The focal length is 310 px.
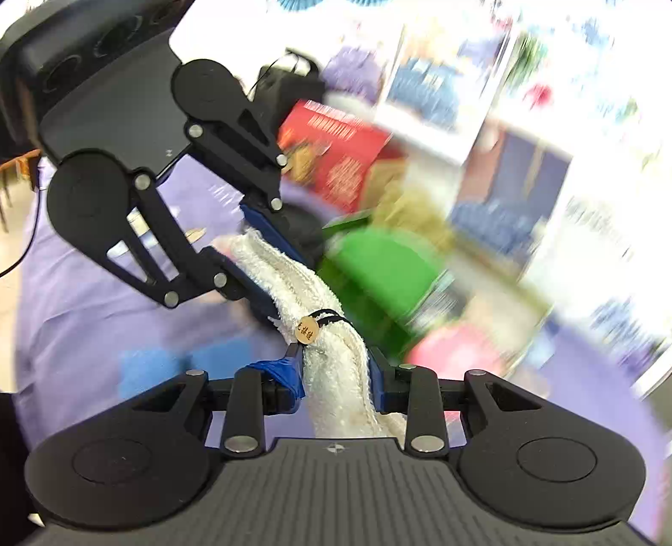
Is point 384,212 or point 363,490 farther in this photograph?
point 384,212

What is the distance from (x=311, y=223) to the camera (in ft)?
0.938

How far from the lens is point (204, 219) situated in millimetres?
456

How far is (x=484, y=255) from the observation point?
16.88 inches

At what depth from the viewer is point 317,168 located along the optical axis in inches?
22.28

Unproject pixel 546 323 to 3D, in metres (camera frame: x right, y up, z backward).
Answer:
(0.343, -0.082, -0.431)

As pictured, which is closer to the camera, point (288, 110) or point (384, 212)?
point (384, 212)

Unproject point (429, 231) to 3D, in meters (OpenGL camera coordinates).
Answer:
(0.119, 0.053, -0.389)

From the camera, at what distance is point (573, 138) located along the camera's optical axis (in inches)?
13.33

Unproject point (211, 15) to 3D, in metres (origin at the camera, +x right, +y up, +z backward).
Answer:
(-0.495, 1.025, -0.881)

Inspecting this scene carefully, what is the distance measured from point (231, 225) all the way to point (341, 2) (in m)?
0.578

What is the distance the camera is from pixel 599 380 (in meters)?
0.344

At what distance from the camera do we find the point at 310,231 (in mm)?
274

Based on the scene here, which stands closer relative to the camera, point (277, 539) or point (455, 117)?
point (277, 539)

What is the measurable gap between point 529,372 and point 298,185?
520mm

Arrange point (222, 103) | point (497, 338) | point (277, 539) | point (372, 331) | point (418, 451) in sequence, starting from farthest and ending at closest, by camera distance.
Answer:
point (497, 338) → point (372, 331) → point (222, 103) → point (418, 451) → point (277, 539)

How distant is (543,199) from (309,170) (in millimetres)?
415

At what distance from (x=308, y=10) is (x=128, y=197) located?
794 millimetres

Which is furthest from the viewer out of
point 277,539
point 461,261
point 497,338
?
point 461,261

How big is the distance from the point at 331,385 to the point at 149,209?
0.106 metres

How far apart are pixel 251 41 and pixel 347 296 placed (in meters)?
0.896

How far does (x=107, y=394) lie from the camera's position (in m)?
0.213

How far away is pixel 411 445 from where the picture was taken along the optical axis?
0.055 meters
